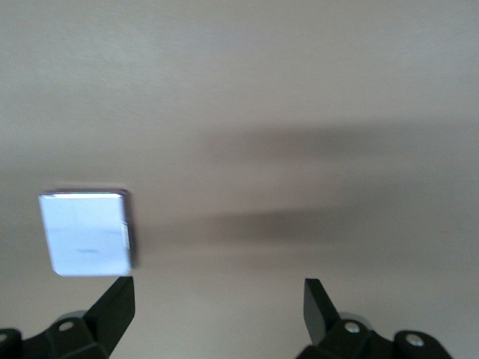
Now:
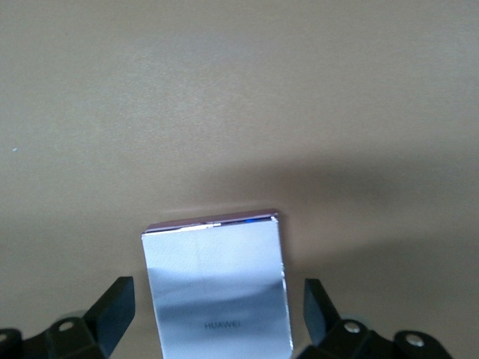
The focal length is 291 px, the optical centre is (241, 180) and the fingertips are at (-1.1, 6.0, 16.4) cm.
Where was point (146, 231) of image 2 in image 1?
[45, 193]
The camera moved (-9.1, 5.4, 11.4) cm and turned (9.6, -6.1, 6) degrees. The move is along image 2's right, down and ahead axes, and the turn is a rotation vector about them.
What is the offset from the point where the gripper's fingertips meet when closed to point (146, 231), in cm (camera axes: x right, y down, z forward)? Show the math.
Match in image 1: (45, 193)
Lens distortion: small
With the camera's turn undone = (45, 193) rotated by (-9.6, 6.1, -6) degrees = (87, 259)
Disparity in x = 87 - 146 = -59 px
Pixels from centre = 87 - 241 = -154 px
Depth = (focal length * move right - pixels from centre * move ahead) / disparity = (291 * (-9.1) - (-154) * 11.4) / (-59) = (-2648.1 - (-1755.6)) / (-59) = -892.5 / (-59) = 15.1 cm
Right of the camera = (x - centre x) * depth / focal length = (146 - 241) * 15.1 / 291 = -4.9 cm
Down from the camera = (y - centre y) * depth / focal length = (231 - 180) * 15.1 / 291 = 2.6 cm
Offset = (right, down, depth) - fingertips = (-4.9, 2.6, 15.1) - (-1.1, 6.0, 16.4) = (-3.8, -3.4, -1.3) cm
If I closed now, would that point be between the fingertips? no
